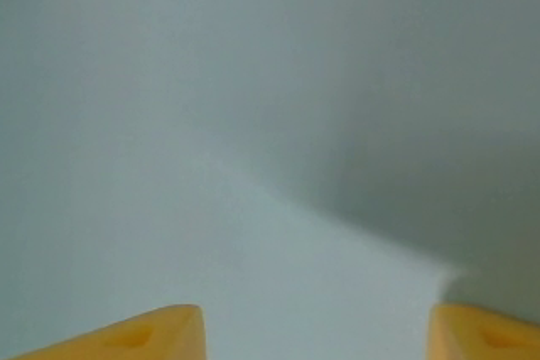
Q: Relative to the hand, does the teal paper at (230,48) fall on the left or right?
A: Left
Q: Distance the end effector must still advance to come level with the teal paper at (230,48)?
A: 3.3 centimeters
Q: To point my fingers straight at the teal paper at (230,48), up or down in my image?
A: Up
